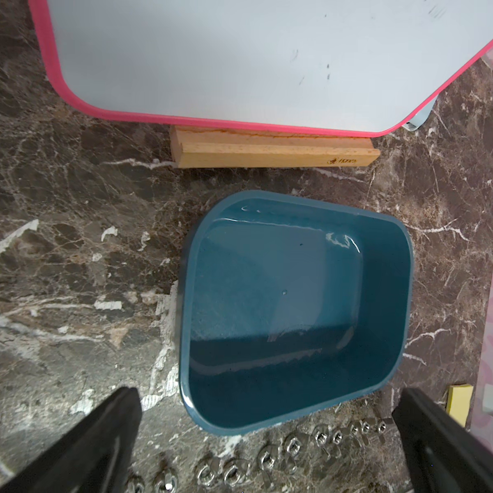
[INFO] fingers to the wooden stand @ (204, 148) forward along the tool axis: 12 centimeters
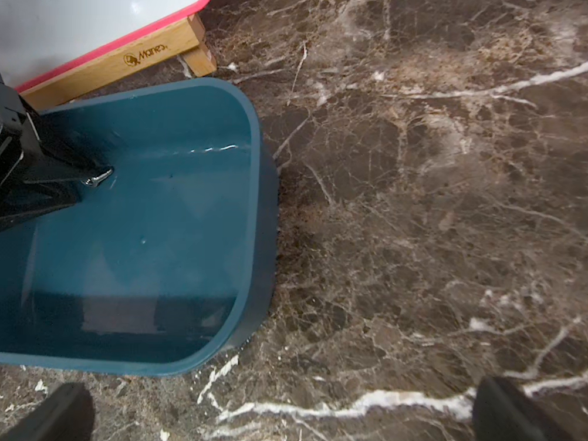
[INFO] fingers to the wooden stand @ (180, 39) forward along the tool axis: 24 centimeters
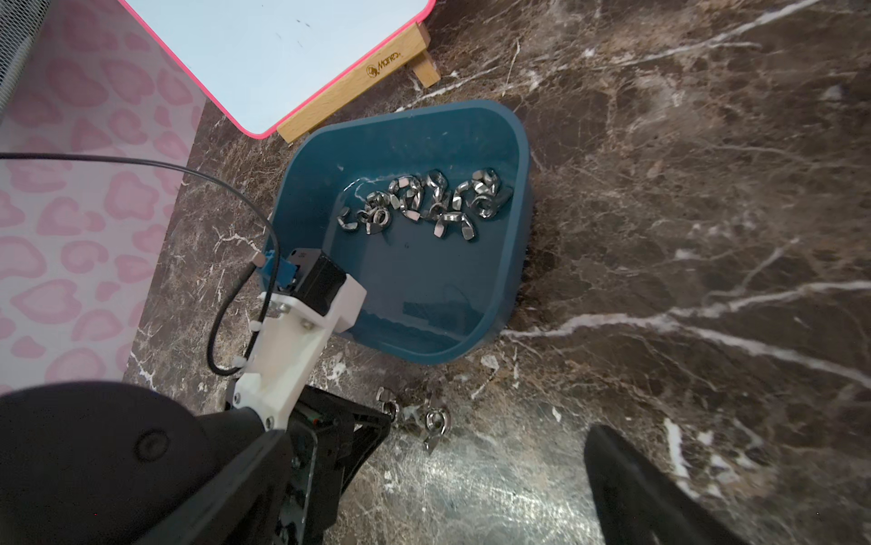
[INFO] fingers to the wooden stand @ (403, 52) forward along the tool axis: 27 centimeters
